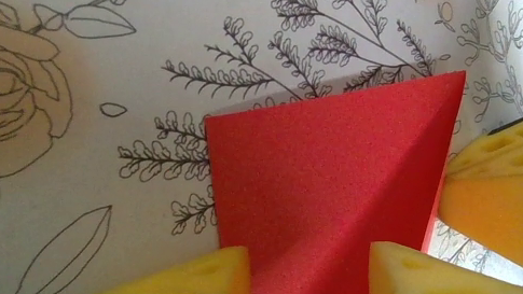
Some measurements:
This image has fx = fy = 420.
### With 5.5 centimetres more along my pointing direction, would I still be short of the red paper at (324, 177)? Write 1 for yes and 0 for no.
0

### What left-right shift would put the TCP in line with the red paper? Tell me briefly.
Just about 0.4 centimetres right.

